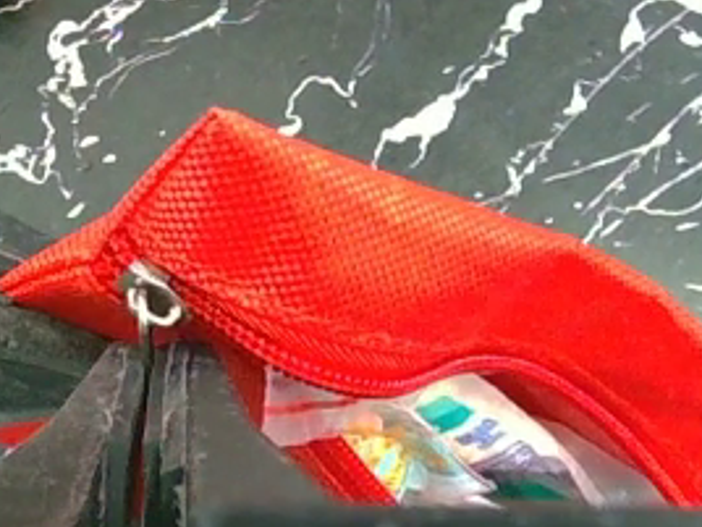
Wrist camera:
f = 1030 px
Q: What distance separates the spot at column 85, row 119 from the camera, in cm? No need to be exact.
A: Approximately 39cm.
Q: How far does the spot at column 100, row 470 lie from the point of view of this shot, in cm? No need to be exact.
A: Maybe 9cm.
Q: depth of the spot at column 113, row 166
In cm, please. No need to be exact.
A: 39cm or so.
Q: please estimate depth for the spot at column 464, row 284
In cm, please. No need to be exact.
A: 16cm from the camera.
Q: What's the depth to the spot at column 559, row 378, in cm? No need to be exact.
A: Somewhere near 18cm.
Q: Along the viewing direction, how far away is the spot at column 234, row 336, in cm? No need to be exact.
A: Depth: 14cm.
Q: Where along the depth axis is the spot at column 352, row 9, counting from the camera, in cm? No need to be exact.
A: Approximately 40cm.
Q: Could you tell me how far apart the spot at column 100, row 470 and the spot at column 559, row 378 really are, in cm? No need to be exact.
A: Just about 10cm.
